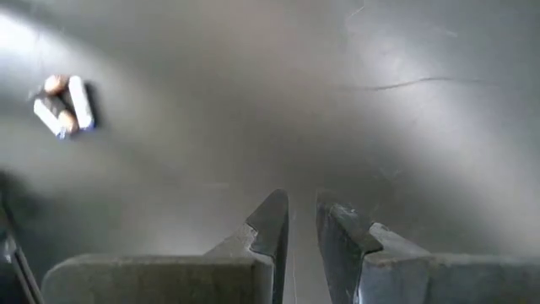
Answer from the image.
> How far left or right should I steer the arm to line up with the dark Duracell battery @ (51, 111)?
left: 204 mm
> The distance from the gripper fingertips to the white battery @ (76, 84) is what?
231 mm
> Would the dark Duracell battery @ (51, 111) remain out ahead of the end effector after it moves 80 mm forward?
yes
